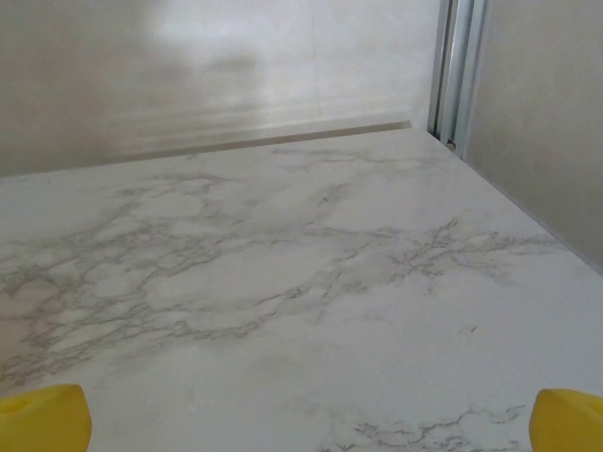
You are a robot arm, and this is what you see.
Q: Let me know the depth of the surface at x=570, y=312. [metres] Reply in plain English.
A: That's 0.257 metres.
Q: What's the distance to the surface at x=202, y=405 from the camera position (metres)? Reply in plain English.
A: It's roughly 0.215 metres from the lens.
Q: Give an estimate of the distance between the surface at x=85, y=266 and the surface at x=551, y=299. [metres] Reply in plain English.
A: roughly 0.305 metres
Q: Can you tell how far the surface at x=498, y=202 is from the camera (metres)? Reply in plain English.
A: That's 0.365 metres.
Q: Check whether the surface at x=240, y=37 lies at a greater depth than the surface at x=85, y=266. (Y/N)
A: Y
